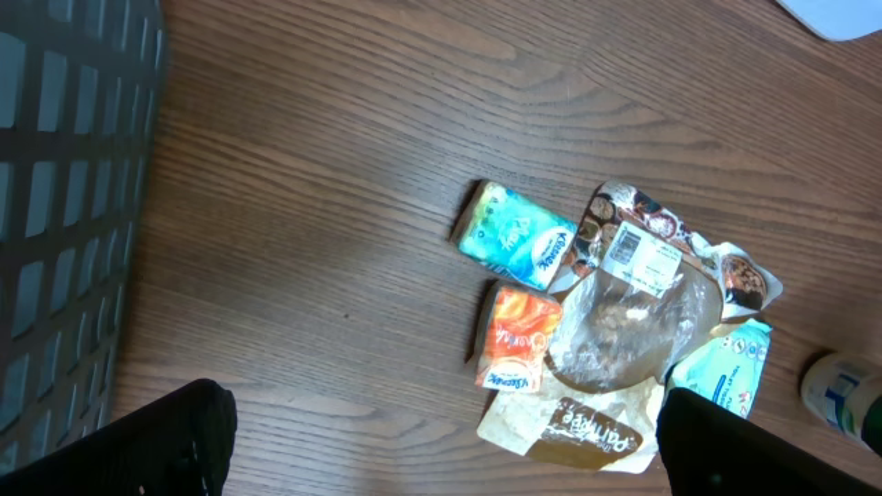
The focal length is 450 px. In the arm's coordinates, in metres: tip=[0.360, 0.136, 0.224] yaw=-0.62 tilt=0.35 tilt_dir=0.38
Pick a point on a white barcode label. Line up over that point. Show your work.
White barcode label: at (641, 261)
Going straight down, the gripper lands at: (379, 243)
Gap right in the image ≈ 0.187 m
Gap up in the image ≈ -0.011 m
Image right, in the arm's axes = (cos(yaw), sin(yaw)) = (cos(-0.62), sin(-0.62)) = (0.814, -0.581)
Image up, in the arm's axes = (-sin(yaw), cos(yaw)) = (0.581, 0.814)
Move = gap right · image right + gap up · image up = 0.187 · (0.814, -0.581) + (-0.011) · (0.581, 0.814) = (0.146, -0.118) m
New position = tip + move = (0.360, 0.136) + (0.146, -0.118) = (0.506, 0.018) m
Distance to move = √(0.146² + (-0.118)²) = 0.188 m
Lined up already (within 0.02 m)? 0.188 ≥ 0.02, so no
